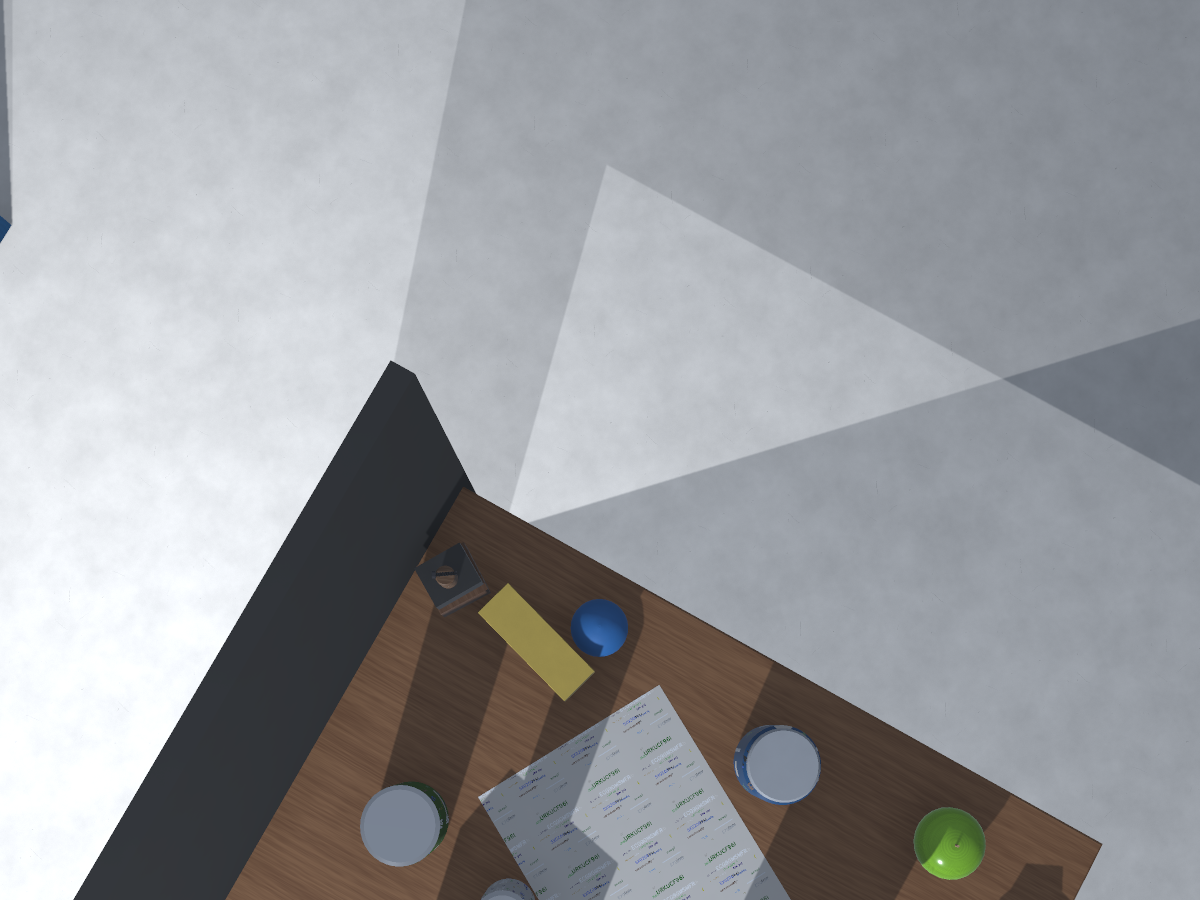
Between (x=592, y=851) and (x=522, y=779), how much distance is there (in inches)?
3.86

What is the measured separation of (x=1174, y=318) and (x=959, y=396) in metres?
0.324

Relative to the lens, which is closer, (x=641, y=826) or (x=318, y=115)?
(x=641, y=826)

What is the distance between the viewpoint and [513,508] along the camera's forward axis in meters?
2.477

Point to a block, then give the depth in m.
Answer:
(457, 564), 1.724 m

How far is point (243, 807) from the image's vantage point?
1570mm

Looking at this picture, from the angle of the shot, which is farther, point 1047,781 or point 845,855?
point 1047,781

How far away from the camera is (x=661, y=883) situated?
1.765 metres

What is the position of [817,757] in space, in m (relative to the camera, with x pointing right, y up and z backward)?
(0.199, -0.282, -1.653)

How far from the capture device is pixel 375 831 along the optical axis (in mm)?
1664

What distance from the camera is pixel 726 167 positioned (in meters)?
2.551

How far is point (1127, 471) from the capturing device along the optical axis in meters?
2.488

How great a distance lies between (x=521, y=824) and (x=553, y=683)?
153 mm

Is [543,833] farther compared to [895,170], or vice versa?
[895,170]

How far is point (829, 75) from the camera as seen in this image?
257.2 centimetres

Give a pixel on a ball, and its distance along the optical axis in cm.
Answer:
(599,627), 174.5 cm

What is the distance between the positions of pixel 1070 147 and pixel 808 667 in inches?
32.55

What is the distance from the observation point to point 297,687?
1508mm

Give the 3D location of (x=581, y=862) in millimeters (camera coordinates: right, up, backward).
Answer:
(-18, -404, -1768)
